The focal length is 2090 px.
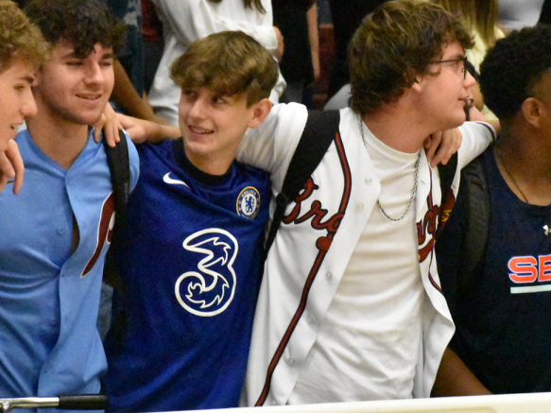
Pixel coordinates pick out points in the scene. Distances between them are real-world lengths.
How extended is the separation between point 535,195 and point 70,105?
5.33 feet

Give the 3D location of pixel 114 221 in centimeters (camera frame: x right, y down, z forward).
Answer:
(-43, 4, 556)

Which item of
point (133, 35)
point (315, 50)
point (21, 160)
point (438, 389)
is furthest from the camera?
point (315, 50)

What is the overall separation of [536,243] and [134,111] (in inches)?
73.8

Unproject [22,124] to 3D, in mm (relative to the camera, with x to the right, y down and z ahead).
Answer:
(-664, -216, 5481)

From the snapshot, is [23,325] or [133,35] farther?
[133,35]

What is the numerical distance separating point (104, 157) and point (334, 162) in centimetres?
64

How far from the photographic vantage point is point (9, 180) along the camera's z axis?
529 centimetres

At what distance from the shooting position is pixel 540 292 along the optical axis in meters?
6.14

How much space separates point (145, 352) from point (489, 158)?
145 cm

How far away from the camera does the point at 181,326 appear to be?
5507 millimetres

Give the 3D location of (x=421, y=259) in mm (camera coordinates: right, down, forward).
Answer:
(412, 149, 5899)

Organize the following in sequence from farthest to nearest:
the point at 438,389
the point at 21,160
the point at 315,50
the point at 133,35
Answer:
1. the point at 315,50
2. the point at 133,35
3. the point at 438,389
4. the point at 21,160

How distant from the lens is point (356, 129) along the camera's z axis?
592cm

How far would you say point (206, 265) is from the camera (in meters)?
5.54

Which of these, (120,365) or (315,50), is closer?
(120,365)

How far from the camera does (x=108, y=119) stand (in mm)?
5676

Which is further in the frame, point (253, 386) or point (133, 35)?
point (133, 35)

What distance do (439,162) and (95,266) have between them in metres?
1.11

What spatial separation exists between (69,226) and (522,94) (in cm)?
177

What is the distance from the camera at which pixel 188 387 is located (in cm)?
553

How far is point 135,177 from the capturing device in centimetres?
566

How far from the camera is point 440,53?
5.97 meters
